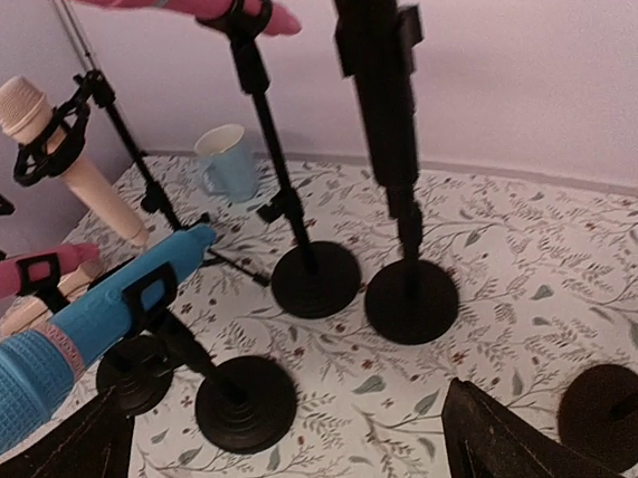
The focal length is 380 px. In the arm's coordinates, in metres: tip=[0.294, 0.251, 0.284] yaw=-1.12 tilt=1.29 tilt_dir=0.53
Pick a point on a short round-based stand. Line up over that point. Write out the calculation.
Short round-based stand: at (410, 309)
Spot straight below the gripper: below the picture
Gap right in the picture ≈ 0.068 m
Gap up in the picture ≈ 0.187 m
Picture right, in the arm's axes = (cos(yaw), sin(yaw)) = (cos(-1.12), sin(-1.12)) = (0.436, -0.900)
Picture up, in the arm's axes = (-sin(yaw), cos(yaw)) = (0.900, 0.436)
Move = gap right × picture right + gap up × picture up = 0.068 × (0.436, -0.900) + 0.187 × (0.900, 0.436) = (0.198, 0.020) m
New position = tip + move = (0.294, 0.251) + (0.198, 0.020) = (0.492, 0.271) m
Distance to move = √(0.198² + 0.020²) = 0.199 m
Lined up to begin with (within 0.02 m)? 0.199 ≥ 0.02, so no
